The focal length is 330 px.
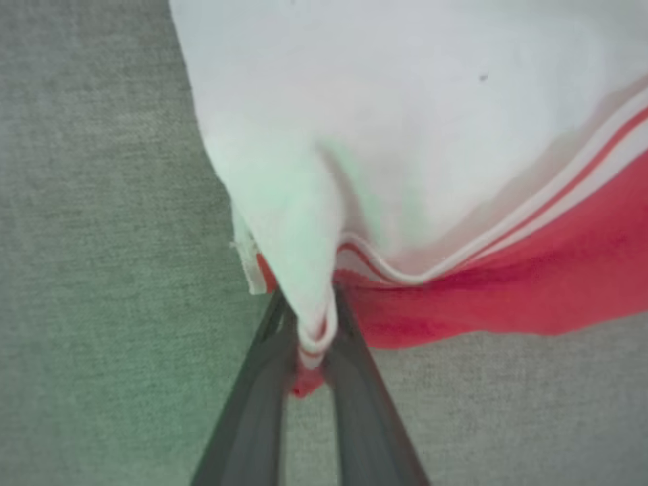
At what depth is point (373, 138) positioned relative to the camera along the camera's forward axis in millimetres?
87

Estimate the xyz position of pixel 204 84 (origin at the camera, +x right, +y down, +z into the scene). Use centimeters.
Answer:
(-3.0, -4.1, 8.3)

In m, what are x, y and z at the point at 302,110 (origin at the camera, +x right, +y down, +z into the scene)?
(-0.005, -0.033, 0.083)

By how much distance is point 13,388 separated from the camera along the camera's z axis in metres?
0.096

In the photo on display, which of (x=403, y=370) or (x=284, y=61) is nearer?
(x=284, y=61)

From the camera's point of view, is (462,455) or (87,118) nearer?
(87,118)

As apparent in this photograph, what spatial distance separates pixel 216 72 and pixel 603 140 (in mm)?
111

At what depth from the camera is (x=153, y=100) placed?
86mm

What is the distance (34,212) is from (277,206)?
6.7 cm

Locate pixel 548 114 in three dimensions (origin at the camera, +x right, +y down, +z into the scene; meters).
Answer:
(0.064, -0.037, 0.093)

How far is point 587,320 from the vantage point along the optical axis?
0.108m

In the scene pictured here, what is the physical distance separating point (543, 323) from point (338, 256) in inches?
2.76

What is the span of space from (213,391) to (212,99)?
0.085 meters

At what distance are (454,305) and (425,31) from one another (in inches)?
3.01

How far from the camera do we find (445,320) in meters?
0.103

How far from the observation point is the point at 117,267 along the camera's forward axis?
0.092 metres

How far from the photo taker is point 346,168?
0.087m

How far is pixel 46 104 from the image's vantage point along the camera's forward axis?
0.273ft

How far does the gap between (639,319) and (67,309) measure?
0.179 meters

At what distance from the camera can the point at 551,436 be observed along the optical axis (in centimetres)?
11.7
